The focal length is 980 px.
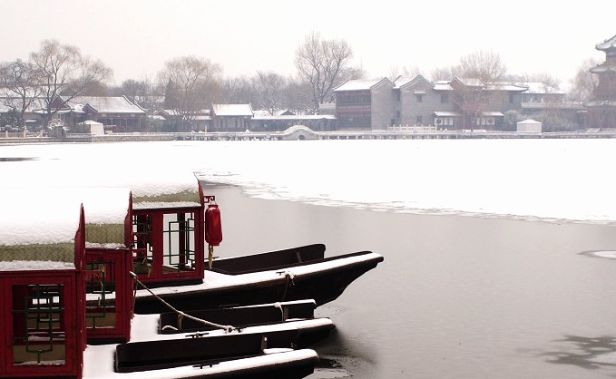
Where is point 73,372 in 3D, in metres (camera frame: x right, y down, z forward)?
(-1.99, 1.56, 8.42)

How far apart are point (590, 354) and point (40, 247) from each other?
296 inches

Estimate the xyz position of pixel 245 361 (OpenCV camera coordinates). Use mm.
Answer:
(-595, 1635, 9357)

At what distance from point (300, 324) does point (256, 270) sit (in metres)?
4.00

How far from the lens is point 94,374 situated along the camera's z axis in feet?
28.7

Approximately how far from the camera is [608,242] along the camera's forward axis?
22.9m

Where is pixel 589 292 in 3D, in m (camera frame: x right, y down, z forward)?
(4.87, 1.78, 16.88)

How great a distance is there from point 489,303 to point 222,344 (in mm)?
7152

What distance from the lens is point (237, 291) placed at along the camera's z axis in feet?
43.2

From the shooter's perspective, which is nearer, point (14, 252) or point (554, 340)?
point (14, 252)

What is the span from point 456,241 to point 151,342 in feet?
47.8

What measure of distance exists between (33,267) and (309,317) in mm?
5225

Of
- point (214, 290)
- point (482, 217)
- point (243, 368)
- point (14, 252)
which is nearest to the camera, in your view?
point (14, 252)

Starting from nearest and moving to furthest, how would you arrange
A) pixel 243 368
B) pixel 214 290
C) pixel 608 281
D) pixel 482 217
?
pixel 243 368 → pixel 214 290 → pixel 608 281 → pixel 482 217

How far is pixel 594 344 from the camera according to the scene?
42.8 feet

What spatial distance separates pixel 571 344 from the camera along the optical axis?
13036mm

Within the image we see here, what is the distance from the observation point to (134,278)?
35.7 ft

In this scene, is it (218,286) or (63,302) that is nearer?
(63,302)

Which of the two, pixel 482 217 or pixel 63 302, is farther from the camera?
pixel 482 217

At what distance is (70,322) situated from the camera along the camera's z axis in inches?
327

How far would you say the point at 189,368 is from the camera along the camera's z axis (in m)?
9.05

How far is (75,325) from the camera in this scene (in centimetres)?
833

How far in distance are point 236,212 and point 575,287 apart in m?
15.2
